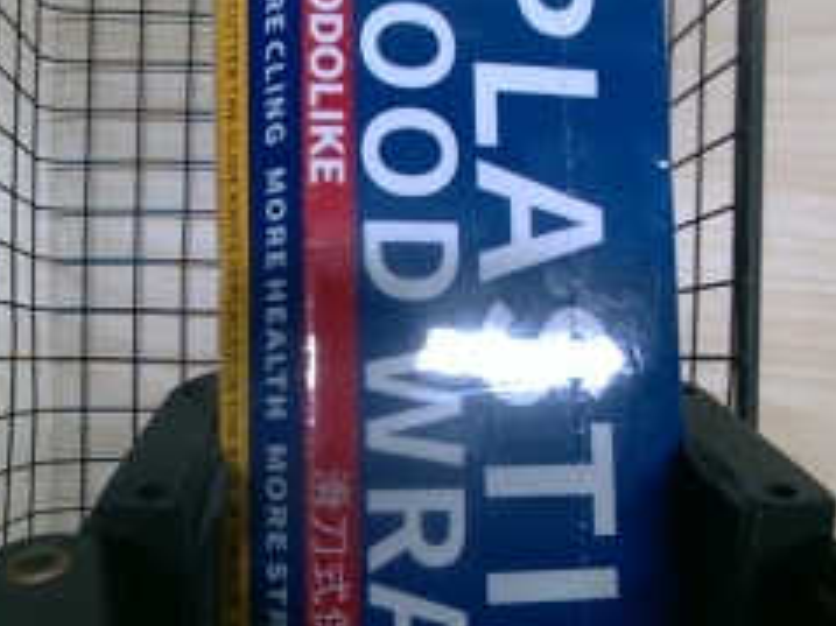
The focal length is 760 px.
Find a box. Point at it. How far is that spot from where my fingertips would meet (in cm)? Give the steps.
Where the fingertips would meet: pixel (421, 428), depth ~ 11.4 cm
Box: pixel (452, 410), depth ~ 8.2 cm
Ahead = object depth - fingertip depth = 8.2 - 11.4 = -3.2 cm
Right of the fingertips ~ 0.1 cm
Down from the fingertips ~ -0.4 cm
Straight-line distance = sqrt(ahead**2 + right**2 + down**2) = sqrt((-3.2)**2 + 0.1**2 + (-0.4)**2) = 3.2 cm
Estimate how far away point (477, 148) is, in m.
0.084
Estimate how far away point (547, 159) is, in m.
0.085
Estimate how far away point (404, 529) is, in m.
0.080
